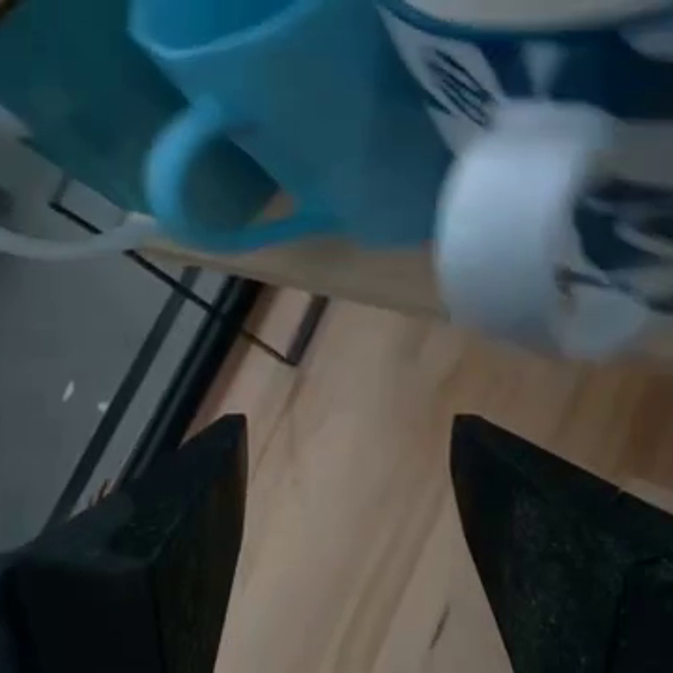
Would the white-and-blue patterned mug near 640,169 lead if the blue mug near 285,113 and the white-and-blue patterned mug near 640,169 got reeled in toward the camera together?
yes

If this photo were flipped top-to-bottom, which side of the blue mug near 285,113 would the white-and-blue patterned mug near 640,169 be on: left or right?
right

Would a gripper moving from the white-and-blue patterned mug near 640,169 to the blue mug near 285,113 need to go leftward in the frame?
yes

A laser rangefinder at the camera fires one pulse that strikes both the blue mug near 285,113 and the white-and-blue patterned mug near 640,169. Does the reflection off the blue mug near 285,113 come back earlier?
no

